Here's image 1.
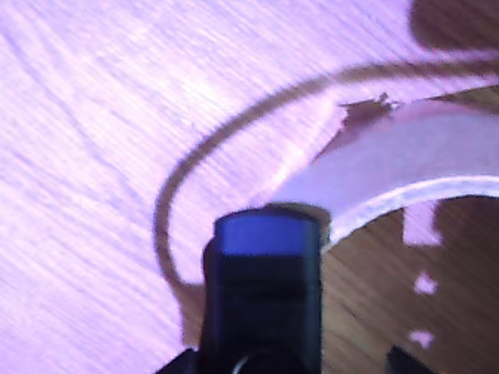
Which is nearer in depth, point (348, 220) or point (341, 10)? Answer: Point (348, 220) is closest.
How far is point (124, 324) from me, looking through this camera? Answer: Its depth is about 18.8 cm.
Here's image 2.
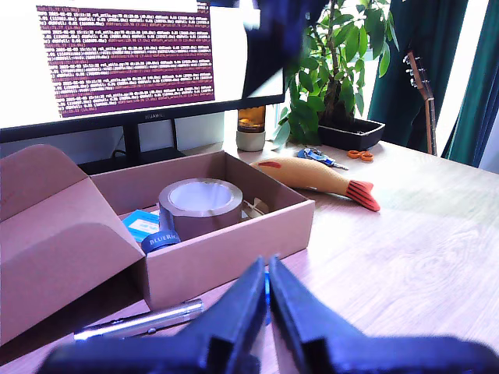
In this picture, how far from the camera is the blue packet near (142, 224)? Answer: 47.2 cm from the camera.
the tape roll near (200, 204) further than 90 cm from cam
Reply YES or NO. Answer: NO.
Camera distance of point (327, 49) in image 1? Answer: I'd say 16.6 cm.
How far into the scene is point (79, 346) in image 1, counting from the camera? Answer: About 19.2 cm from the camera.
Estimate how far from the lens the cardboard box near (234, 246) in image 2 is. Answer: It's 35.8 cm away.
